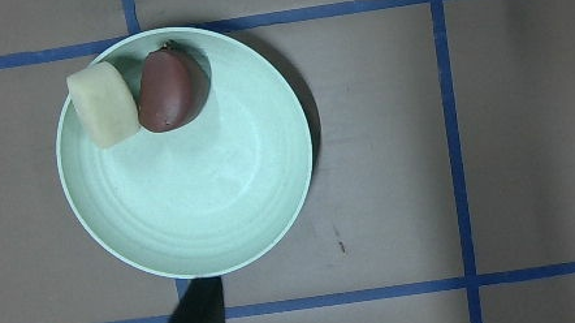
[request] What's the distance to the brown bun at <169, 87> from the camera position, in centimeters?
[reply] 45.0 cm.
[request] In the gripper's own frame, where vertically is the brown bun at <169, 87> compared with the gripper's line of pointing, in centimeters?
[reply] Offset is 1.4 cm up.
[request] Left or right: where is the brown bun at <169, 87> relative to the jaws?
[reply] Left, no doubt.
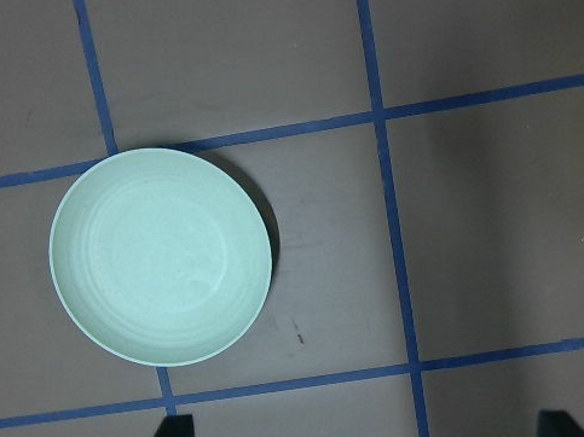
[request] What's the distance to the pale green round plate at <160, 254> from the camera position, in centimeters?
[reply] 52.5 cm.
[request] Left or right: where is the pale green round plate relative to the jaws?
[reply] Left, no doubt.
